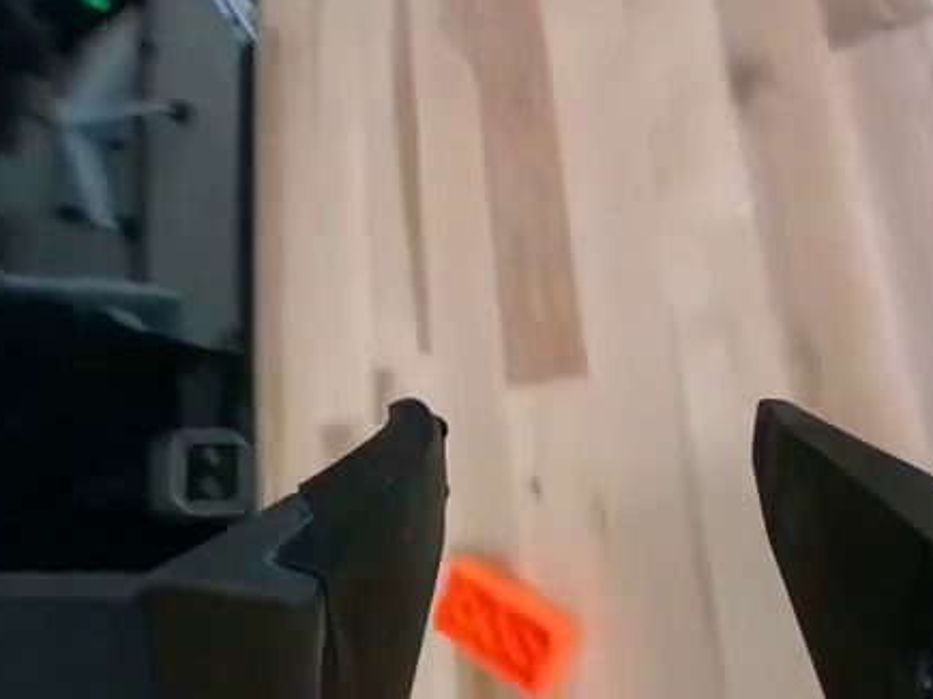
[request] Checking alignment with the orange block at column 511, row 631: does the arm go left or right? Tell me briefly.
[reply] From what I can see, left.
